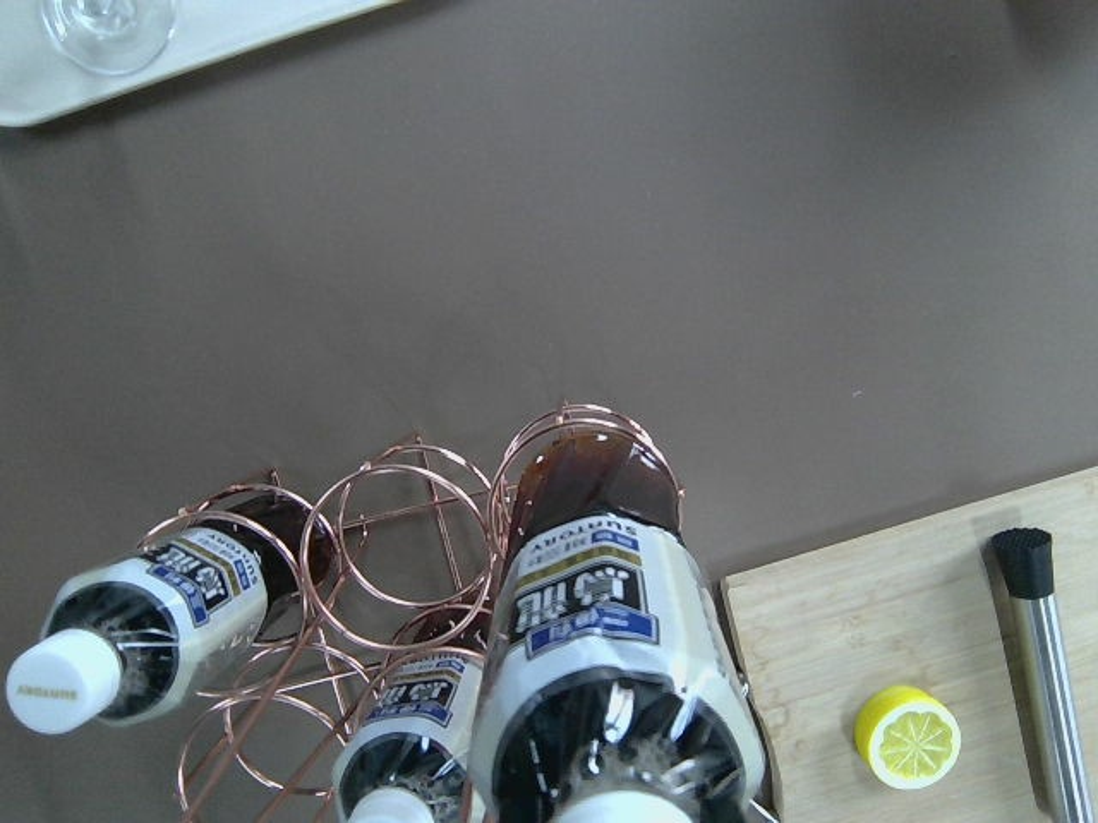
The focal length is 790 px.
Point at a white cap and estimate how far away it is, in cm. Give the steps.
Pixel: (62, 681)
Edge pixels: (40, 642), (88, 719)
Span in pixels = sqrt((88 - 40)^2 + (719 - 642)^2) = 91 px
True span: about 3.0 cm
Distance = focal length * true span / span in pixels = 790 * 3.0 / 91 = 26.0 cm
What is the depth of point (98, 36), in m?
0.423
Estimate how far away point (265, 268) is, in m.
0.450
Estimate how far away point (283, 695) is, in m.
0.484
